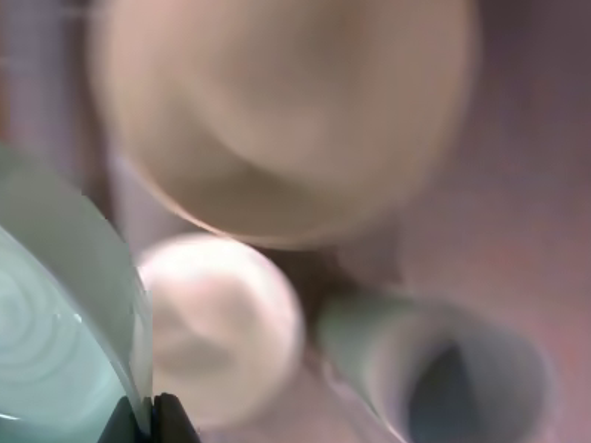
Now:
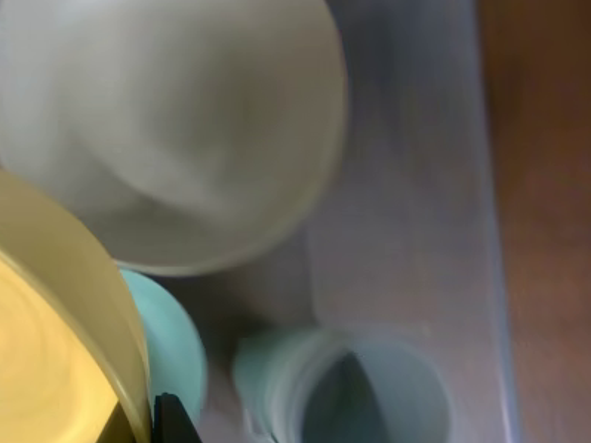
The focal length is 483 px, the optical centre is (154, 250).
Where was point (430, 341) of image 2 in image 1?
[515, 306]
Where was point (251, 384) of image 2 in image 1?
[341, 345]
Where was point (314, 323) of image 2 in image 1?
[400, 285]
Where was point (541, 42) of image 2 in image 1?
out of view
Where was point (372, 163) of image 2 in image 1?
[476, 125]
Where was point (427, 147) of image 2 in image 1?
[539, 107]
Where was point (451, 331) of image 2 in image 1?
[538, 296]
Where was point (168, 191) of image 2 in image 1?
[268, 158]
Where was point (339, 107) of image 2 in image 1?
[459, 79]
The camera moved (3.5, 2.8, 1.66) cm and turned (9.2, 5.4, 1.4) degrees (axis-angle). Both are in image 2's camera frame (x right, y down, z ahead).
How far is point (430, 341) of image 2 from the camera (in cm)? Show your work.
Match in image 1: (515, 306)
Lens distortion: small
Corrected for the turn = (515, 306) rotated by (-9.2, -5.4, -1.4) degrees = (460, 372)
Disparity in y = 372 - 341 = 31 px
Pixels from centre = 372 - 250 = 122 px
Depth = (focal length · move down - pixels from centre · move ahead) / disparity = (483 · 2.8 - 122 · 1.66) / 31 = (1352.4 - 202.52) / 31 = 1149.88 / 31 = 37.1 cm
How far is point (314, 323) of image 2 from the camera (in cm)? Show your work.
Match in image 1: (400, 285)
Lens distortion: small
Corrected for the turn = (400, 285) rotated by (-9.2, -5.4, -1.4) degrees = (352, 356)
Disparity in x = 352 - 314 = 38 px
Pixels from centre = 352 - 154 = 198 px
Depth = (focal length · move right - pixels from centre · move ahead) / disparity = (483 · 3.5 - 198 · 1.66) / 38 = (1690.5 - 328.68) / 38 = 1361.82 / 38 = 35.8 cm
